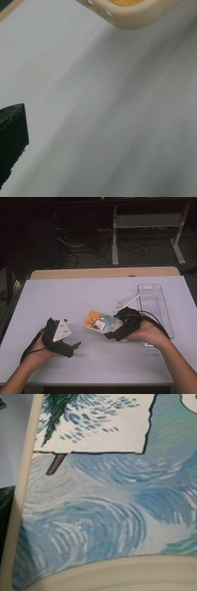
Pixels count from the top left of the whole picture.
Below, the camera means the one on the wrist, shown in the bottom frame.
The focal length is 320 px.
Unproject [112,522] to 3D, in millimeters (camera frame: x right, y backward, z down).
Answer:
(4, -87, 8)

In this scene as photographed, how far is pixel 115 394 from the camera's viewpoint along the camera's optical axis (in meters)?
0.108

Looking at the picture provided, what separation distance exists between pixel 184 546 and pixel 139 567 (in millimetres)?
13

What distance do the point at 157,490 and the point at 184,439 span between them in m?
0.019

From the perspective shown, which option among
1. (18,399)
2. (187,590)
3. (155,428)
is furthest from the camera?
(18,399)

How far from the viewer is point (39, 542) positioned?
0.287ft

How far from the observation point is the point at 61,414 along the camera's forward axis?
10.6 cm

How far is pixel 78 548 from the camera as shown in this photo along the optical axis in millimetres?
85

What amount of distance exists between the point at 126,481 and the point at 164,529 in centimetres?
1.8

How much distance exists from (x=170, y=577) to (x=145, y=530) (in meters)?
0.013

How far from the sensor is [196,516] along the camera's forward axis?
0.278 feet

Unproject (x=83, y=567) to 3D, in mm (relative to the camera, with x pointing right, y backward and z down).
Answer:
(-4, -83, 19)

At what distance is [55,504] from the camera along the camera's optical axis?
91mm

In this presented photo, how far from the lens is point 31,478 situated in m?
0.095

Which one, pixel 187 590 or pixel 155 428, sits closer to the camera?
pixel 187 590

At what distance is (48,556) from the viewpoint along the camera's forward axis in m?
0.086

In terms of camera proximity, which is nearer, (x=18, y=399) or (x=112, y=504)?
(x=112, y=504)
